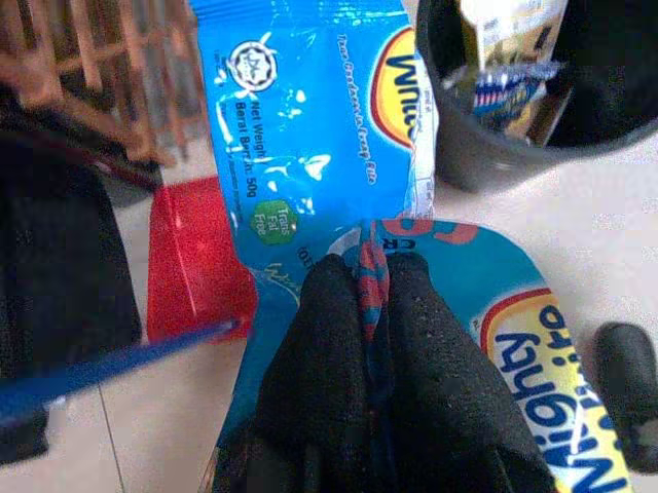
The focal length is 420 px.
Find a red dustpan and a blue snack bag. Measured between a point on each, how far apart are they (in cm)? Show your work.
Red dustpan: pixel (199, 285), depth ≈ 63.2 cm
Blue snack bag: pixel (319, 89), depth ≈ 11.6 cm
Difference across the image ≈ 21.8 cm
Depth difference = 63.2 - 11.6 = 51.6 cm
Distance = √(difference across the image² + depth difference²) = √(21.8² + 51.6²) = 56.0 cm
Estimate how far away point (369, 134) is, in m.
0.117
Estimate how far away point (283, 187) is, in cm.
11.7
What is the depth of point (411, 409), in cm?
6.1
